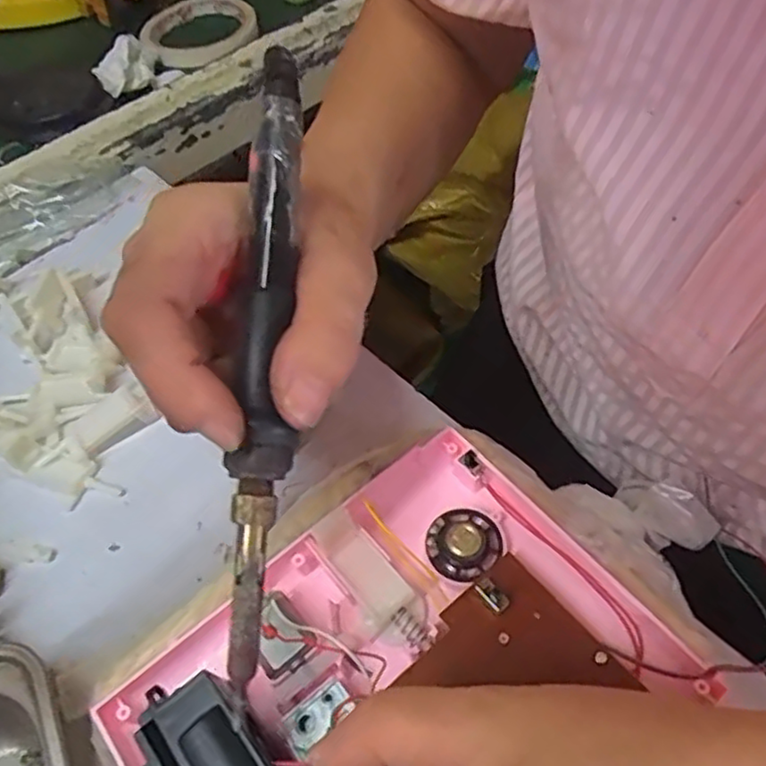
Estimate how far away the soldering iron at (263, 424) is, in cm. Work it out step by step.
Edges: (279, 44), (243, 714)
Real size across the line of sight ≈ 19.5 cm
Apparent size = sqrt((279 - 243)^2 + (714 - 44)^2) = 671 px
Focal length ≈ 670 px
Depth = focal length * real size / apparent size = 670 * 19.5 / 671 = 19.5 cm
